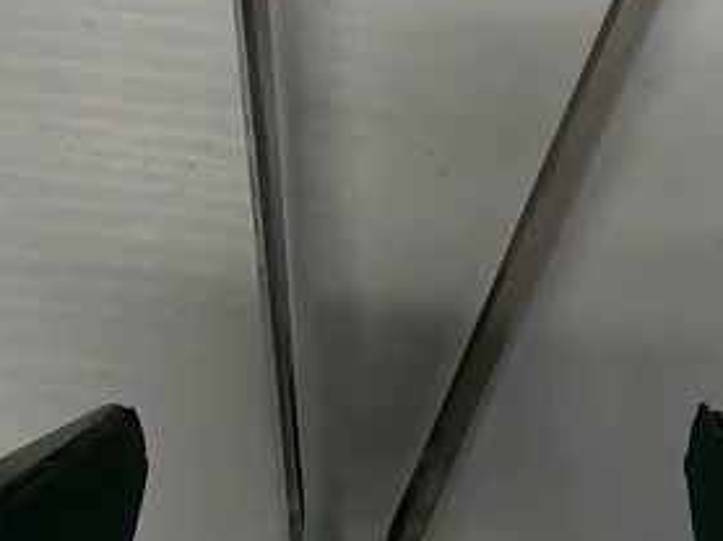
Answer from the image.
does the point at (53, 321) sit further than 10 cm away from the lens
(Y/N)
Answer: Y
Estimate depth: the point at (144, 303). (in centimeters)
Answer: 19.5 cm from the camera.
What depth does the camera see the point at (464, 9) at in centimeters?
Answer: Somewhere near 17.6 cm.
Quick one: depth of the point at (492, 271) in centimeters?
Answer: The point at (492, 271) sits about 19.0 cm away.
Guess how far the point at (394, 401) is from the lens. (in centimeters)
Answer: Roughly 19.8 cm from the viewpoint.
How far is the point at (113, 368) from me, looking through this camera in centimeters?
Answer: Roughly 20.0 cm.
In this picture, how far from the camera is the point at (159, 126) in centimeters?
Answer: About 18.6 cm.
